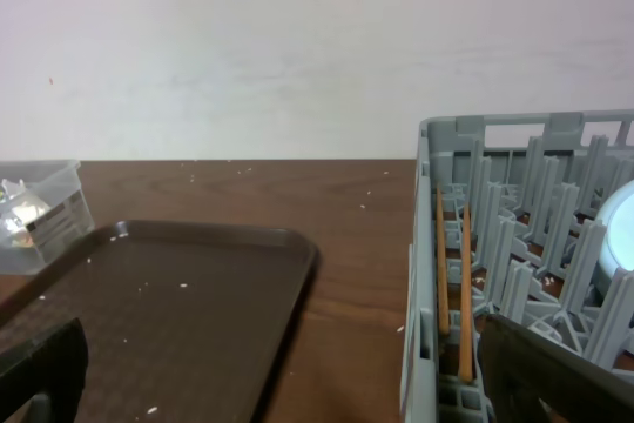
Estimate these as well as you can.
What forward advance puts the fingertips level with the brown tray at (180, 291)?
approximately 24.4 centimeters

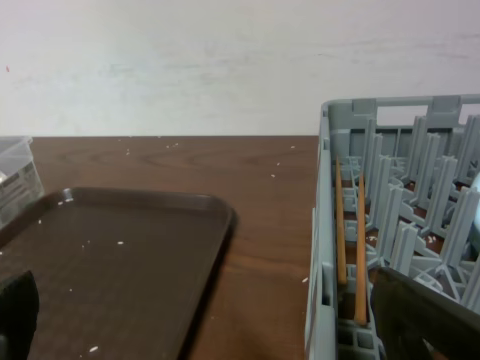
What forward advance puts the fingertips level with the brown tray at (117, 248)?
approximately 24.4 centimeters

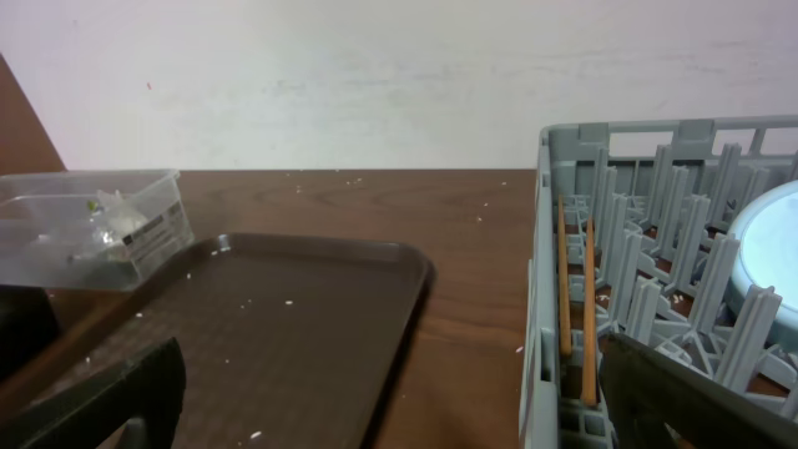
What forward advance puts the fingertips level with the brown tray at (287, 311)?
approximately 24.1 centimeters

